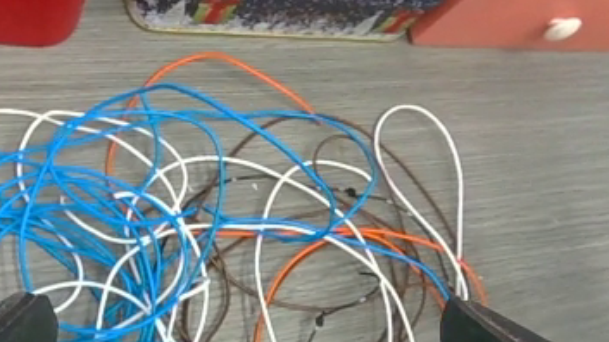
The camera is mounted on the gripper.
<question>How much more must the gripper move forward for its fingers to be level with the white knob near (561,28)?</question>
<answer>27.8 cm</answer>
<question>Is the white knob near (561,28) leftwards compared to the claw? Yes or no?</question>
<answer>No</answer>
